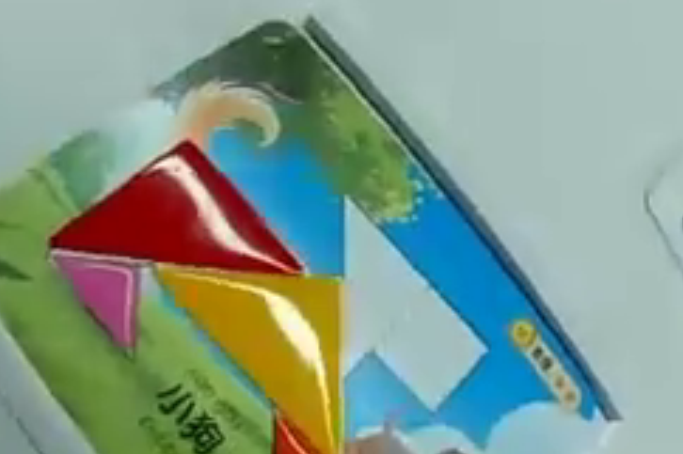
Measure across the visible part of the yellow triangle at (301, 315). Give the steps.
Physical size ≈ 4.4 cm
Edge pixels: (243, 370), (340, 280)
Apparent size = √((340 - 243)² + (370 - 280)²) = 132 px
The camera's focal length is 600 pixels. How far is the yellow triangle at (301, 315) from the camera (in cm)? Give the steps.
Distance from the camera = focal length × physical size / apparent size = 600 × 4.4 / 132 = 20.0 cm
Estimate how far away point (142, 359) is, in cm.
18.1
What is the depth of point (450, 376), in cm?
19.5
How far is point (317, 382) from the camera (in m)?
0.19
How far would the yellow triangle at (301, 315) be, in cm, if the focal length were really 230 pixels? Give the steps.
Distance from the camera = focal length × physical size / apparent size = 230 × 4.4 / 132 = 7.7 cm
